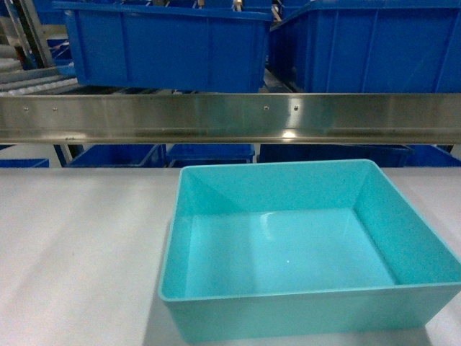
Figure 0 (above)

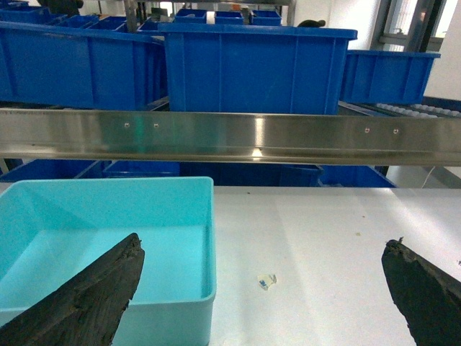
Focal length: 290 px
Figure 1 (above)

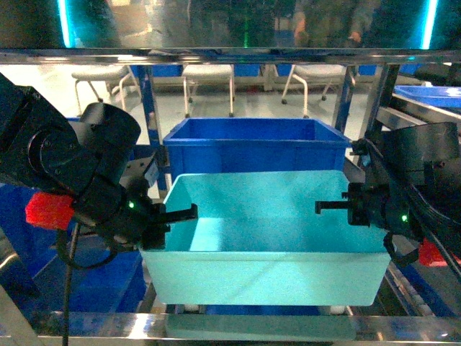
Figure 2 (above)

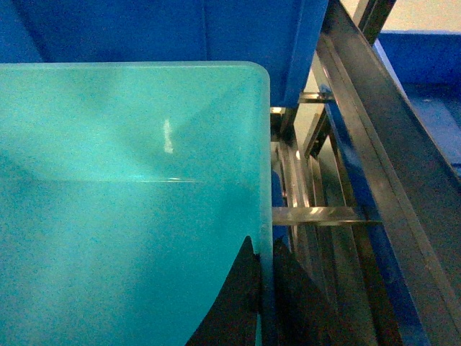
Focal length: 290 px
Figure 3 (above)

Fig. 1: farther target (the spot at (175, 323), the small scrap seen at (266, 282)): The small scrap seen at (266, 282)
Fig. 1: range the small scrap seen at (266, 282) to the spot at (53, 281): 31cm
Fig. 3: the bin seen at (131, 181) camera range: 23cm
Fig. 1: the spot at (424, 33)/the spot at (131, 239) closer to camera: The spot at (131, 239)
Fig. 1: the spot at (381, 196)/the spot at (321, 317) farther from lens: The spot at (381, 196)
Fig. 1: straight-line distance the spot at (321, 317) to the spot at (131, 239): 36cm
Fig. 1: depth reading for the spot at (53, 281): 41cm
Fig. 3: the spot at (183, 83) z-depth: 16cm
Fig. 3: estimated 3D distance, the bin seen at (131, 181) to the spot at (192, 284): 10cm
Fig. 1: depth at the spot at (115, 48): 64cm
